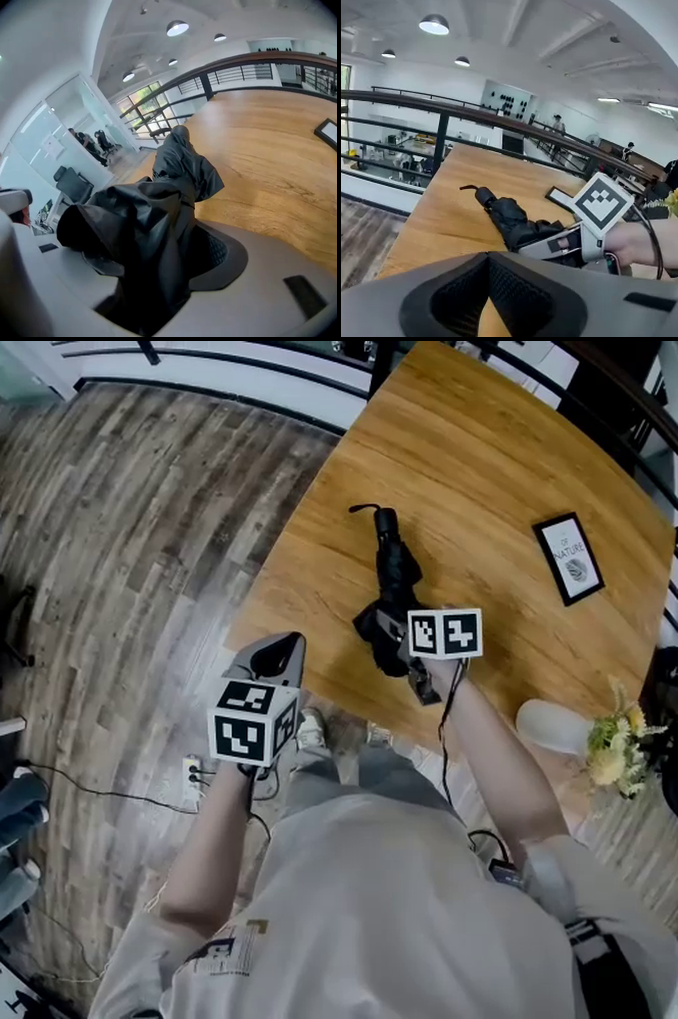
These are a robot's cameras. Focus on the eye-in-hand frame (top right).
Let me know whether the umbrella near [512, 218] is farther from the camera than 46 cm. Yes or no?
no

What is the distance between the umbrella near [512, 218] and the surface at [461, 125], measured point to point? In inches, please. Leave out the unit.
265.4

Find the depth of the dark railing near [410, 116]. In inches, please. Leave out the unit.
231.5

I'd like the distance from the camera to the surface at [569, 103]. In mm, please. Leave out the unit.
7037

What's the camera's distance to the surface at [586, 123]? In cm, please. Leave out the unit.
759.0

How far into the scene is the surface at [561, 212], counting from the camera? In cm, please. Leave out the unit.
62.7

